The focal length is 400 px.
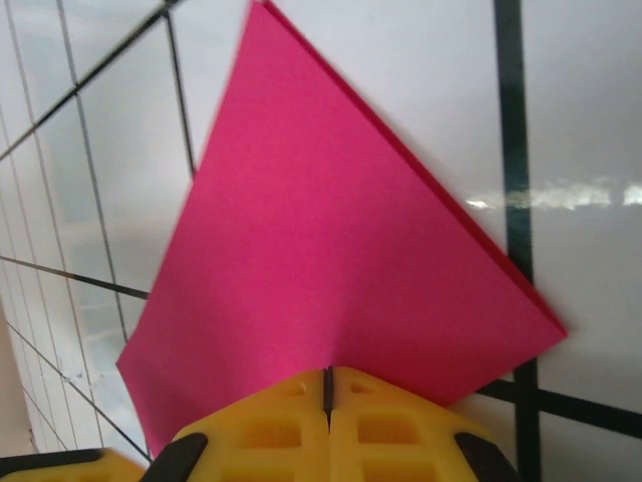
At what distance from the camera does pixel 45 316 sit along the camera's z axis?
1.172ft

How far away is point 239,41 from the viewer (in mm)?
100

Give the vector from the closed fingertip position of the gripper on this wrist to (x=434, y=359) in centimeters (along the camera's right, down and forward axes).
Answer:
(2.0, -1.3, -1.8)

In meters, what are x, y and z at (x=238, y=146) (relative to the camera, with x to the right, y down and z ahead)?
(-0.022, -0.026, 0.105)

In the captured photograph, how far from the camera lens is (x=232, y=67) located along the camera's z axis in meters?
0.10

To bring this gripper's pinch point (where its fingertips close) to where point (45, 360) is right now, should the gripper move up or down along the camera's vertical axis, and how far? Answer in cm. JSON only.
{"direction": "down", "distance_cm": 8.4}

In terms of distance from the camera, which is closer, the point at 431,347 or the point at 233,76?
the point at 431,347

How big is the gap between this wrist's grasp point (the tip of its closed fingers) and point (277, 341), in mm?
22

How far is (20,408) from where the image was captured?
0.62 m

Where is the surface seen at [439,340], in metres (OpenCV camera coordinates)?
(0.022, 0.018, 0.073)

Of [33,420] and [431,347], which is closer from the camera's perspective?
[431,347]

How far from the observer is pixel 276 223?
0.10m

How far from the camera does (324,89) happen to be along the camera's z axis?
83mm

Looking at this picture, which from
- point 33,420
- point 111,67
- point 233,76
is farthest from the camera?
point 33,420

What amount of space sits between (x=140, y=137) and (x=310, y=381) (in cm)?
12.0

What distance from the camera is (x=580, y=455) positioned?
63 millimetres

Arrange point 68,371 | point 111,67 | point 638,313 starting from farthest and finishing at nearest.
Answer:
point 68,371, point 111,67, point 638,313

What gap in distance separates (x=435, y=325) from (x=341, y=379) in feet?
0.08

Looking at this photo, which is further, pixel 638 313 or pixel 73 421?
pixel 73 421

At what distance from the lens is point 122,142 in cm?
16.4

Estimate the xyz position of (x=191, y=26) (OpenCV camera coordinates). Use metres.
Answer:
(-0.038, -0.064, 0.115)

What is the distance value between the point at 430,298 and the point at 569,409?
28 millimetres

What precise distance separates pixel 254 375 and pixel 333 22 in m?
0.10

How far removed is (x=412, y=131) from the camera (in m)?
0.07

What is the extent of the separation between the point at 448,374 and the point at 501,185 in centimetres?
3.6

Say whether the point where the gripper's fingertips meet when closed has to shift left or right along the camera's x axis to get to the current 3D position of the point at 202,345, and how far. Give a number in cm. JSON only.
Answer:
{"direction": "left", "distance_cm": 4.4}

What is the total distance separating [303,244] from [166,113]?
0.257 ft
